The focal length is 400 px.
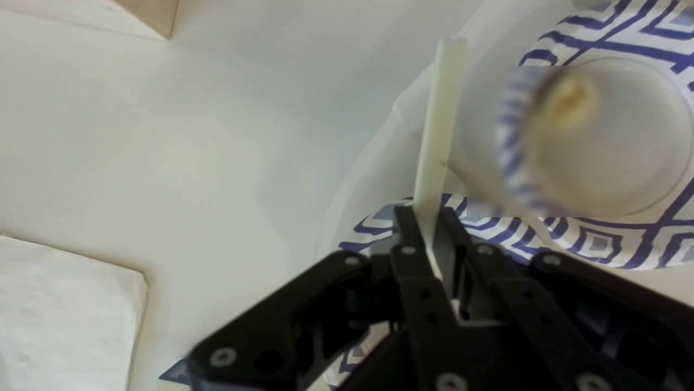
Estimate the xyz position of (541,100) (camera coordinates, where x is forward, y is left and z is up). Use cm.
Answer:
(24.6, -11.8, 5.9)

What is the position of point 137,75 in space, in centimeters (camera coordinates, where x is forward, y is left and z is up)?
(27.6, 14.7, 8.4)

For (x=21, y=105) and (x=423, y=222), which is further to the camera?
(x=21, y=105)

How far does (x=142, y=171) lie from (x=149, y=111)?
42mm

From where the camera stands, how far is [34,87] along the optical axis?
282mm

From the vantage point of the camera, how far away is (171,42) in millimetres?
274

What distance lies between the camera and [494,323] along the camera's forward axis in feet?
0.326

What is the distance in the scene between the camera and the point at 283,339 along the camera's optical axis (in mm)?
89

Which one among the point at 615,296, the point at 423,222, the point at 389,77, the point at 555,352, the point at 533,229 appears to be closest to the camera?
the point at 555,352

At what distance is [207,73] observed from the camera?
0.897 ft

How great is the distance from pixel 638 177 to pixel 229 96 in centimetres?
27.4

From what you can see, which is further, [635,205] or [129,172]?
[129,172]

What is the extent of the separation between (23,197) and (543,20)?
37.7 cm

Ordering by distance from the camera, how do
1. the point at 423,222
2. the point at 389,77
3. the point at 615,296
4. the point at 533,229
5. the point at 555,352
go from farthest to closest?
the point at 389,77
the point at 533,229
the point at 423,222
the point at 615,296
the point at 555,352

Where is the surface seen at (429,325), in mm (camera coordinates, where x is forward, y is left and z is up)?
(87, -17, -28)

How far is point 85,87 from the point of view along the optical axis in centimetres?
27.8

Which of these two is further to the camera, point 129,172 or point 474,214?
point 129,172

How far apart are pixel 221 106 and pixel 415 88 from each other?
0.435 feet

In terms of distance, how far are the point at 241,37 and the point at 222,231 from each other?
13.4cm

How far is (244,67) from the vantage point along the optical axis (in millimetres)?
272

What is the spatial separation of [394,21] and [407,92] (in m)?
0.049

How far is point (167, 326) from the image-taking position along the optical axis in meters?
0.278

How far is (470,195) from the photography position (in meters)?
0.262
